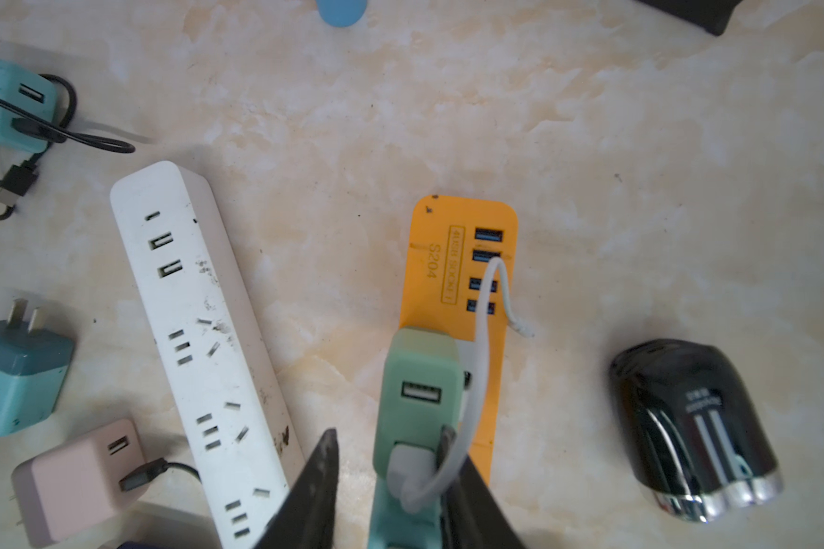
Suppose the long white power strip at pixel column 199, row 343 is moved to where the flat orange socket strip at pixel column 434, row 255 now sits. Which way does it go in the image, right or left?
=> Right.
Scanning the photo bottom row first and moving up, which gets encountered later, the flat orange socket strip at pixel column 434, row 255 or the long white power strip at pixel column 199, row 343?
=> The flat orange socket strip.
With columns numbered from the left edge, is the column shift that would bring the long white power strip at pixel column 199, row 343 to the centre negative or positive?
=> Positive.
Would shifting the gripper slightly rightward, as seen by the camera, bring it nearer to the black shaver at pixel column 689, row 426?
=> Yes.
